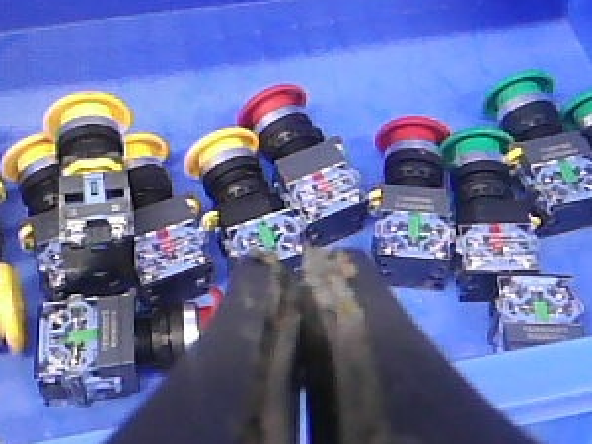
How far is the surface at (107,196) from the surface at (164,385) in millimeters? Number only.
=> 317
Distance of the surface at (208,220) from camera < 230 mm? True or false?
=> False.
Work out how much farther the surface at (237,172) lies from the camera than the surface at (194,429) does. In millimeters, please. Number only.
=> 372
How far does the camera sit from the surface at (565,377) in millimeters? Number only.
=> 262
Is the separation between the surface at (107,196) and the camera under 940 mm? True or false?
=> True.
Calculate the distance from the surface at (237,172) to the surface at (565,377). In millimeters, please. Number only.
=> 225
